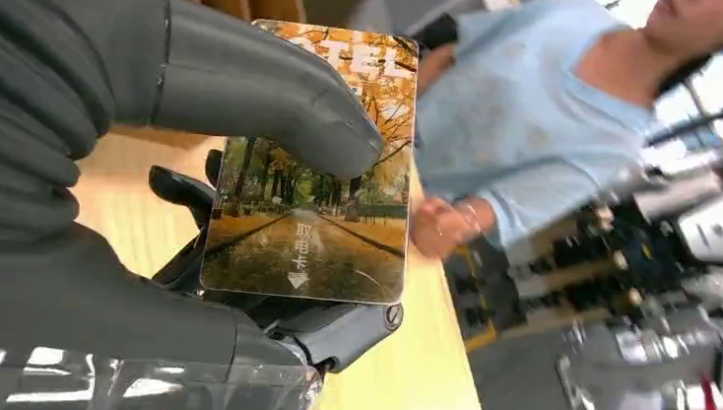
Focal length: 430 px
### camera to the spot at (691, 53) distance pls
Close to 69.1 cm.

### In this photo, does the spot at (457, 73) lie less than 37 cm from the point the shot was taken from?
No

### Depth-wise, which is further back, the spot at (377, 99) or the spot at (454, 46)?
The spot at (454, 46) sits farther back.

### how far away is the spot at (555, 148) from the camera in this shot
It's 79.3 cm away.

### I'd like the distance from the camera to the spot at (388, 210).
It's about 11.8 cm away.

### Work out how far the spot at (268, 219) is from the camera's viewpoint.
About 11.6 cm from the camera.

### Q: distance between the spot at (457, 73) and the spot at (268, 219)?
It comes to 85.9 cm.

